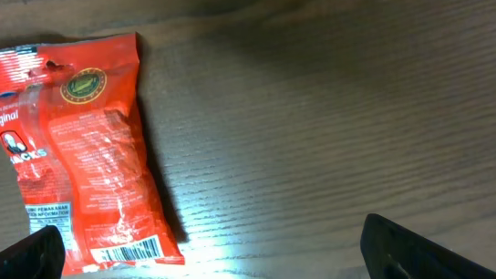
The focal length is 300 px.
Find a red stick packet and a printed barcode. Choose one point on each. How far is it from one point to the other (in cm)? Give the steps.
Red stick packet: at (53, 90), depth: about 18.2 cm
Printed barcode: at (141, 250), depth: about 19.2 cm
Gap in the image plane: about 11.5 cm
Depth gap = 19.2 - 18.2 = 1.0 cm
Total distance = sqrt(gap in the image plane^2 + depth gap^2) = sqrt(11.5^2 + 1.0^2) = 11.5 cm
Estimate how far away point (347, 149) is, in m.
0.205
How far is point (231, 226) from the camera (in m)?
0.216
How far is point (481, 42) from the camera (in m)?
0.192
